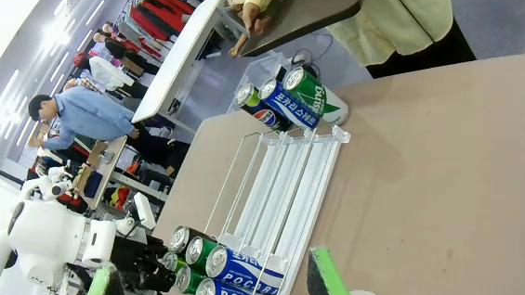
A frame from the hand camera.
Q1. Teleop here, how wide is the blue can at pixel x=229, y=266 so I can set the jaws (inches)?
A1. Approx. 2.0 in.

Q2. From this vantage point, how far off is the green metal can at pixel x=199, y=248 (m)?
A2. Approx. 0.571 m.

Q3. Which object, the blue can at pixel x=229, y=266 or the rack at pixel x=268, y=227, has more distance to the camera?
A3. The rack.

